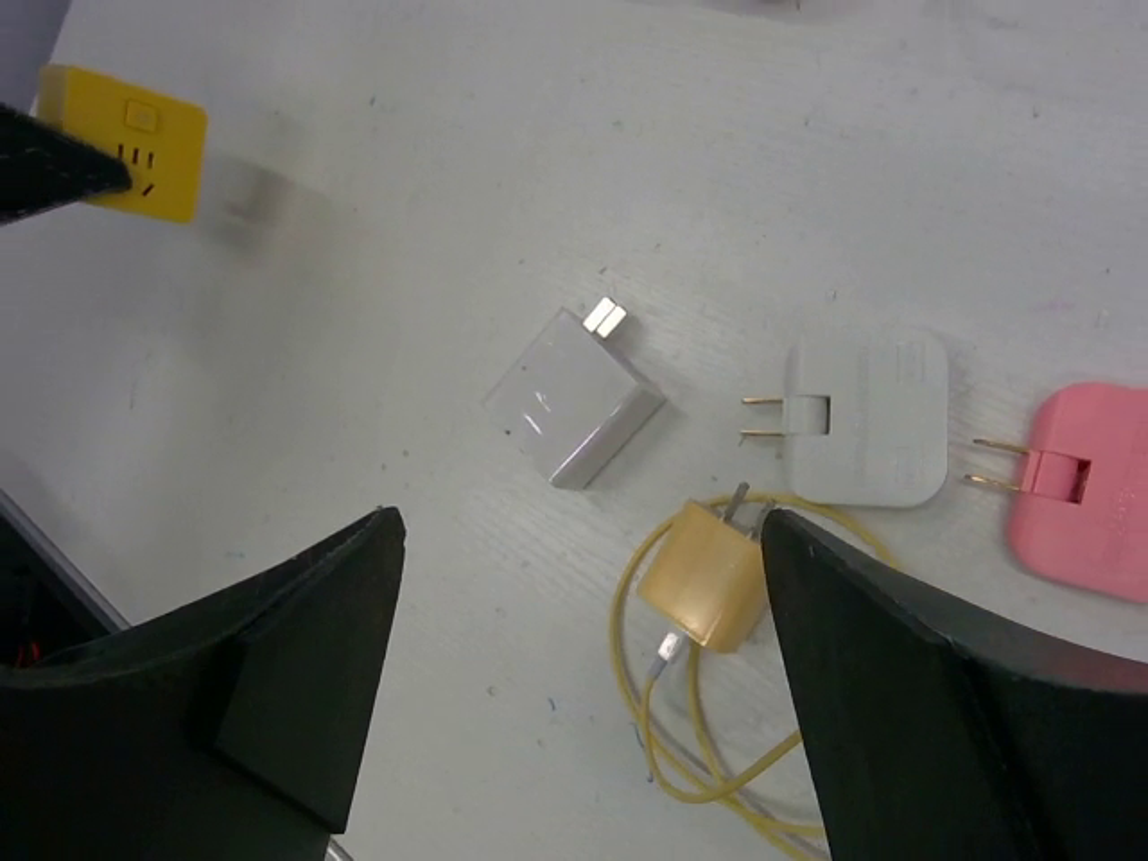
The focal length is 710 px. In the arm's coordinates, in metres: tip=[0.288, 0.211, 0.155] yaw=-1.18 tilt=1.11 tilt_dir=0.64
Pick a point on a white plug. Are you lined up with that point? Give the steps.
White plug: pixel (863, 434)
Spot straight below the gripper: (726, 542)
Offset right in the image ≈ 0.048 m
Offset up in the image ≈ 0.038 m
Image right, in the arm's axes = (cos(yaw), sin(yaw)) = (cos(-1.18), sin(-1.18)) = (0.381, -0.925)
Image up, in the arm's axes = (-sin(yaw), cos(yaw)) = (0.925, 0.381)
Move = offset right × image right + offset up × image up = 0.048 × (0.381, -0.925) + 0.038 × (0.925, 0.381) = (0.053, -0.030) m
Goal = tip + move = (0.288, 0.211) + (0.053, -0.030) = (0.341, 0.181) m
Distance to move = √(0.053² + (-0.030)²) = 0.061 m
Lined up (within 0.02 m)? 0.061 ≥ 0.02, so no
